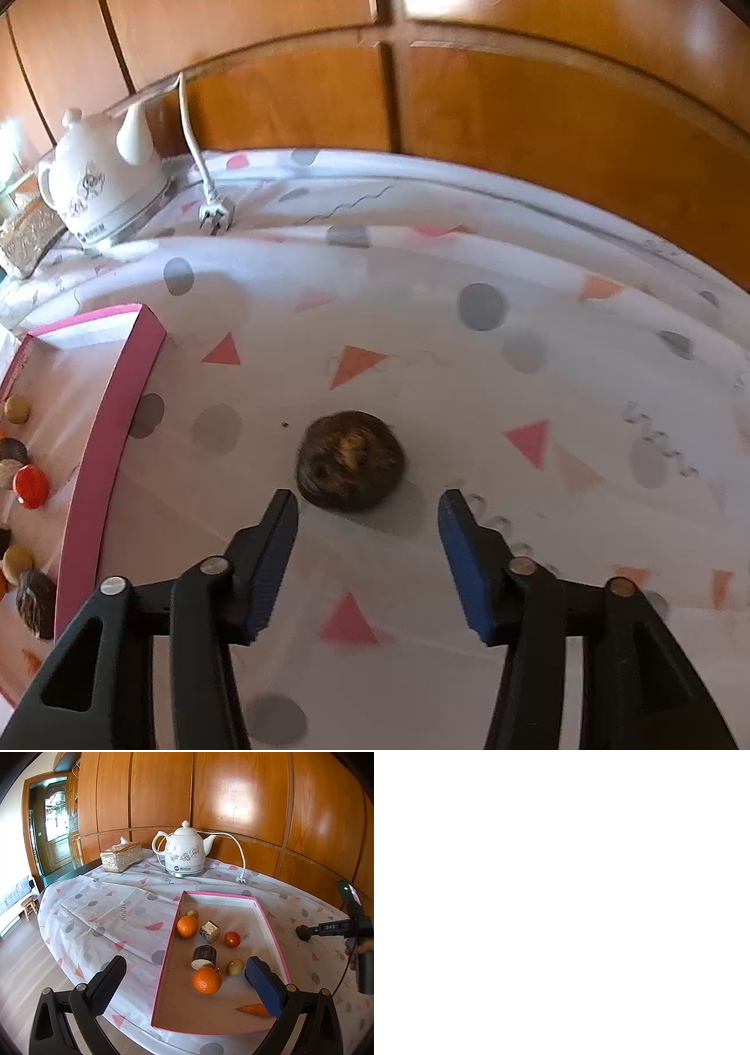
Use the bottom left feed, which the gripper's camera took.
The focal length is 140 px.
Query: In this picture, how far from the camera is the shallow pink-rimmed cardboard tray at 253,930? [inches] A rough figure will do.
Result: Approx. 11 in.
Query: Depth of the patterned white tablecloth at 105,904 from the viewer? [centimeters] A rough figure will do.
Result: Approx. 35 cm.
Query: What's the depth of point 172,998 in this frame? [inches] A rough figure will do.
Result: Approx. 7 in.
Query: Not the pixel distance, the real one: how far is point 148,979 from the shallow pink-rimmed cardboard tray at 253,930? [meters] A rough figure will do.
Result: Approx. 0.22 m.
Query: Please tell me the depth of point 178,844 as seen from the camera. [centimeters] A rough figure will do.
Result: Approx. 43 cm.
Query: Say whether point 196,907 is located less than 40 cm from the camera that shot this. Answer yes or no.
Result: Yes.
